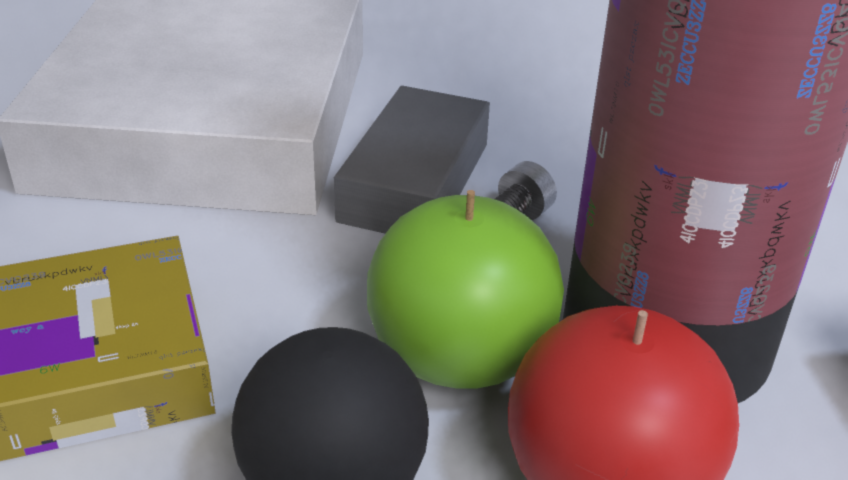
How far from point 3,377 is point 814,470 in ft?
0.837

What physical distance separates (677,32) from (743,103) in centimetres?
2.6

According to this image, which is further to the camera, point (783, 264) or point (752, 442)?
point (752, 442)

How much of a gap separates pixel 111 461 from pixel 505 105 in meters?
0.265

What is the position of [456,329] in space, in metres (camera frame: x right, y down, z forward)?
(0.010, 0.027, 0.306)

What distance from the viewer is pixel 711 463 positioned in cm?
26.8

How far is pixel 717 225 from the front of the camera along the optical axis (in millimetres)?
289

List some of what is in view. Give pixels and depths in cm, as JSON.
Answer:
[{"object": "block", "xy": [410, 157], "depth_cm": 41.2}]

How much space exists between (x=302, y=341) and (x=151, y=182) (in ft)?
0.540

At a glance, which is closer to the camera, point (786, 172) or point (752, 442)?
point (786, 172)

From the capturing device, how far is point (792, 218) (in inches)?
11.49

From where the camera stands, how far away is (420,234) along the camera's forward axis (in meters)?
0.316

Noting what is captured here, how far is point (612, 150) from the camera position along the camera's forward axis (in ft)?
0.981

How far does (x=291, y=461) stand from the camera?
0.867ft

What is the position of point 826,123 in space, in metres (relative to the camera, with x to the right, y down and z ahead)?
(0.110, -0.032, 0.273)

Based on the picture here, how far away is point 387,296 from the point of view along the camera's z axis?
0.316 metres

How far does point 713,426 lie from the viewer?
267mm

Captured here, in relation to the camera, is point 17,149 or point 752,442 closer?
point 752,442
